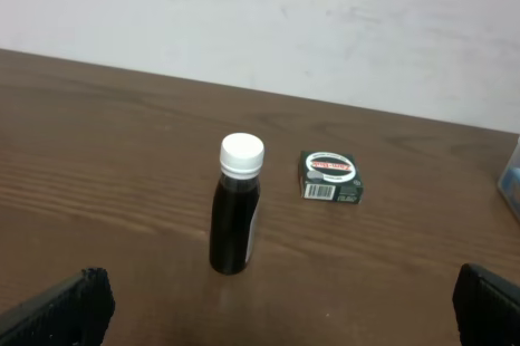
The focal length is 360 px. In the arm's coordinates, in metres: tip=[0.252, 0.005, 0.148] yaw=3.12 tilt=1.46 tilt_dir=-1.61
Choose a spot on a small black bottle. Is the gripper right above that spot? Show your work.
Small black bottle: at (236, 200)
Spot straight below the gripper: below the image
Offset right in the image ≈ -0.013 m
Offset up in the image ≈ 0.139 m
Image right, in the arm's axes = (cos(yaw), sin(yaw)) = (cos(3.12), sin(3.12)) = (-1.000, 0.022)
Image up, in the arm's axes = (-sin(yaw), cos(yaw)) = (-0.022, -1.000)
Move = offset right · image right + offset up · image up = -0.013 · (-1.000, 0.022) + 0.139 · (-0.022, -1.000) = (0.010, -0.139) m
Goal = tip + move = (0.252, 0.005) + (0.010, -0.139) = (0.262, -0.134) m
Distance to move = √(0.010² + (-0.139)²) = 0.139 m
Lined up (within 0.02 m)? 0.139 ≥ 0.02, so no
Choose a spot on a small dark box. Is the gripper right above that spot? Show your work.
Small dark box: at (330, 180)
Spot straight below the gripper: below the image
Offset right in the image ≈ 0.081 m
Offset up in the image ≈ 0.246 m
Image right, in the arm's axes = (cos(yaw), sin(yaw)) = (cos(3.12), sin(3.12)) = (-1.000, 0.022)
Image up, in the arm's axes = (-sin(yaw), cos(yaw)) = (-0.022, -1.000)
Move = offset right · image right + offset up · image up = 0.081 · (-1.000, 0.022) + 0.246 · (-0.022, -1.000) = (-0.086, -0.244) m
Goal = tip + move = (0.252, 0.005) + (-0.086, -0.244) = (0.166, -0.239) m
Distance to move = √((-0.086)² + (-0.244)²) = 0.259 m
Lined up (within 0.02 m)? 0.259 ≥ 0.02, so no
